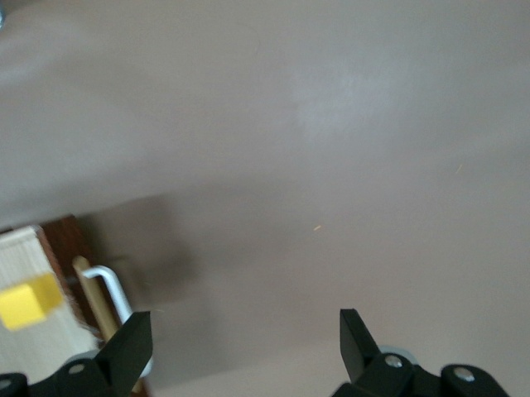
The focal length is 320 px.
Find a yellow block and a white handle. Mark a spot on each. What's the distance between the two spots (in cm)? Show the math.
Yellow block: at (26, 303), depth ≈ 40.4 cm
White handle: at (113, 284), depth ≈ 42.8 cm
Offset in the image plane ≈ 10.0 cm
Depth offset = 42.8 - 40.4 = 2.4 cm
Straight-line distance = √(offset in the image plane² + depth offset²) = √(10.0² + 2.4²) = 10.3 cm
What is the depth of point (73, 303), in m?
0.387
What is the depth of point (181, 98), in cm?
50.7
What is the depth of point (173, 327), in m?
0.575
